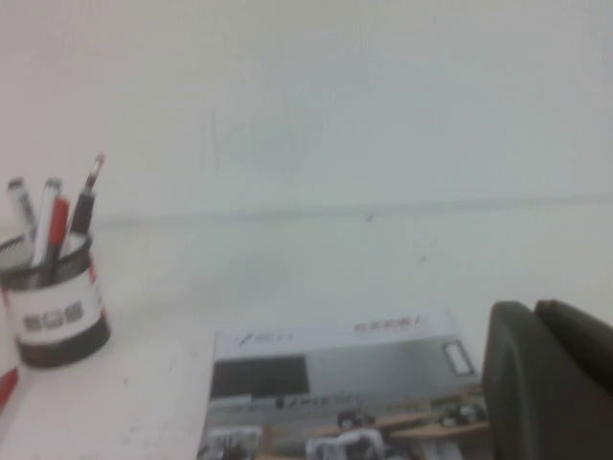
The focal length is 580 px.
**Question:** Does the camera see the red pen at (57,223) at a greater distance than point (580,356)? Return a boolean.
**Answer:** true

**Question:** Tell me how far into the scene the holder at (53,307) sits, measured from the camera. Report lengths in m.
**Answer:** 0.52 metres

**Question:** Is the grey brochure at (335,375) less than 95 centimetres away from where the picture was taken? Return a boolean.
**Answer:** true

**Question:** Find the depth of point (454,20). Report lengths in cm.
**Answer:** 73 centimetres

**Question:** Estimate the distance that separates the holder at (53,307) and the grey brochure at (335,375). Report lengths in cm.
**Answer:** 26 centimetres

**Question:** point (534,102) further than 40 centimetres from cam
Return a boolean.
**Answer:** true

